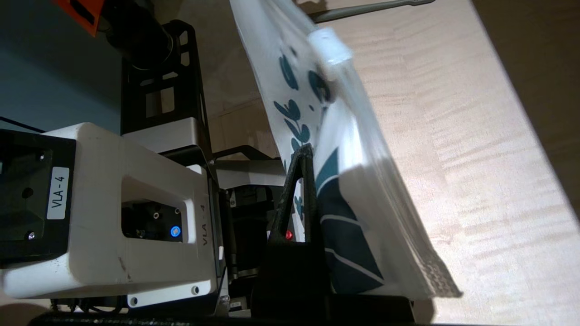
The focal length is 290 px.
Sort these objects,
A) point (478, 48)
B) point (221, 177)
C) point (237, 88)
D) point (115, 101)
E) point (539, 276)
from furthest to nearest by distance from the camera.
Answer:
point (237, 88) > point (115, 101) > point (221, 177) > point (478, 48) > point (539, 276)

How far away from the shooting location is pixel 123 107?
532mm

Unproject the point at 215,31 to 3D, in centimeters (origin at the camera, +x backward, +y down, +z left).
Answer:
(-144.4, -65.7, 38.8)

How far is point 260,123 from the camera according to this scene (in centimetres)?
120.8

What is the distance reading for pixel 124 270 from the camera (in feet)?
0.843

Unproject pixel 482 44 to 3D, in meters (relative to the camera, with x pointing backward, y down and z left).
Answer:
(-0.274, -0.112, -0.180)

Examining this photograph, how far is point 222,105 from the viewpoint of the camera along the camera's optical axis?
1.295m

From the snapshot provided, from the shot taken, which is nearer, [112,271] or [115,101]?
[112,271]

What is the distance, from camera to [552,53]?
25.7 centimetres

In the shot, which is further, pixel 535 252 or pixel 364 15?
pixel 364 15

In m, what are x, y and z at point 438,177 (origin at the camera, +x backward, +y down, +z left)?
(-0.249, 0.012, -0.125)

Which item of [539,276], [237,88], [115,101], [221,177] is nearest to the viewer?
[539,276]

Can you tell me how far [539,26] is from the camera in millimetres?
267

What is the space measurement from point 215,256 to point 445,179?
339 millimetres

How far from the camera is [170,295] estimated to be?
0.413 metres

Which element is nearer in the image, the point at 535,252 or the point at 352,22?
the point at 535,252

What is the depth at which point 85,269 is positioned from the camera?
217mm

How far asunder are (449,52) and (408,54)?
38 mm

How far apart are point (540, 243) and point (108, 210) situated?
35.1cm

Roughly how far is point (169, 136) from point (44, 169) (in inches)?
10.90

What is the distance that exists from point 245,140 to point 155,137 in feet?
2.338

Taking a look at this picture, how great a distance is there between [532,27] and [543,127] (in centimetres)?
10.0

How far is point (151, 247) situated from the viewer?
0.302 metres
